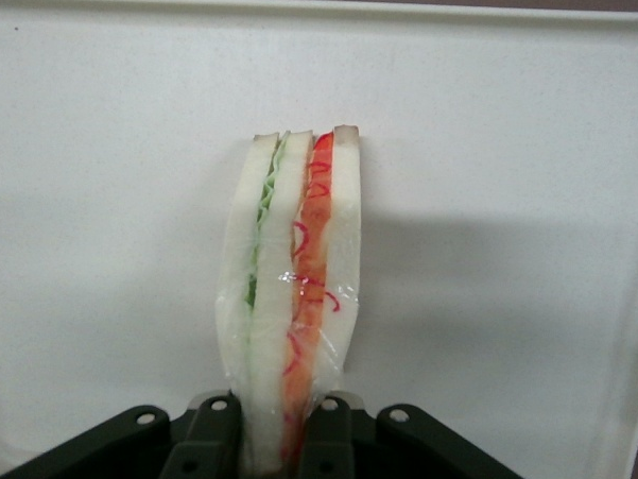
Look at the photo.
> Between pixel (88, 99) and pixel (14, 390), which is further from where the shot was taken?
pixel (14, 390)
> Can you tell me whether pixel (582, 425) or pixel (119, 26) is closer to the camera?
pixel (119, 26)
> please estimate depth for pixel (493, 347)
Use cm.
22.1
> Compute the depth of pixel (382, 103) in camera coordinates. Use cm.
19.7
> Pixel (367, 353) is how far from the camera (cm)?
22.4
